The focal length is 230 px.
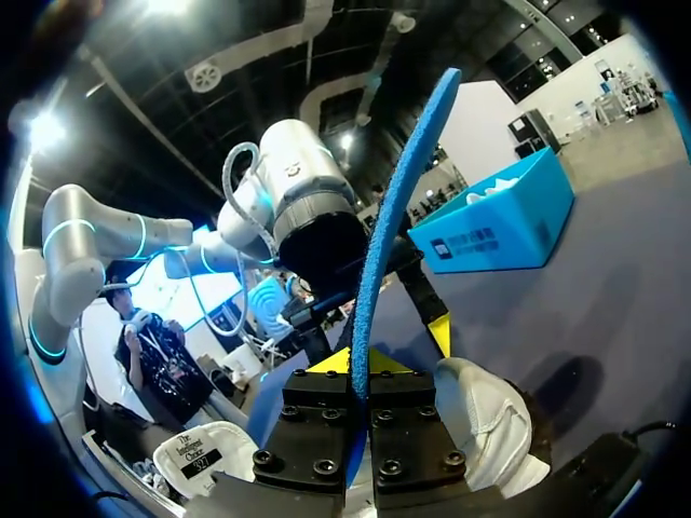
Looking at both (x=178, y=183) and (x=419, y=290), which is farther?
(x=178, y=183)

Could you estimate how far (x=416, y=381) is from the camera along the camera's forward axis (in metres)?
0.078

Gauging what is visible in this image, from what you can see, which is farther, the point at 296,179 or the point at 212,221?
the point at 212,221

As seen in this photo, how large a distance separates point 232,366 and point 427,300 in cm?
444.4

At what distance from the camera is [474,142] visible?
4666mm

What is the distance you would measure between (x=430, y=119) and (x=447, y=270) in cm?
53.7

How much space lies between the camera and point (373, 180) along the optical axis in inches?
299.84

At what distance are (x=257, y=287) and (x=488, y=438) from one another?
3.255 m

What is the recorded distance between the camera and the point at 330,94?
15.297 feet

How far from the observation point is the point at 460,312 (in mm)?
366

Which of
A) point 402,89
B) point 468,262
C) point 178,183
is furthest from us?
point 402,89

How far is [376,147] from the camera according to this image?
282.99 inches

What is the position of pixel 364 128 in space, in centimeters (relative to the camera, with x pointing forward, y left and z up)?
(692.8, -13.6, 476.9)

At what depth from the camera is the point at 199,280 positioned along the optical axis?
1.458 meters

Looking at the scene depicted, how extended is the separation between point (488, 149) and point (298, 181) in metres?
6.094

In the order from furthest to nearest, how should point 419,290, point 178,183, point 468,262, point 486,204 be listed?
point 178,183
point 468,262
point 486,204
point 419,290

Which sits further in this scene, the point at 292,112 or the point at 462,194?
the point at 292,112

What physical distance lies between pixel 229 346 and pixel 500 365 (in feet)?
17.293

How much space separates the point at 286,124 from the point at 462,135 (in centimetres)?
611.7

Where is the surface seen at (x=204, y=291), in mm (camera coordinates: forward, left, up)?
(1463, 1214, -207)

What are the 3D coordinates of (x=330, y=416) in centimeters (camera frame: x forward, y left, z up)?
(6.4, 1.0, -5.1)

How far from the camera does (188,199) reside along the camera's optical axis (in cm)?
465.6

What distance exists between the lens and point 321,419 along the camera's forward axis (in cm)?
6.4
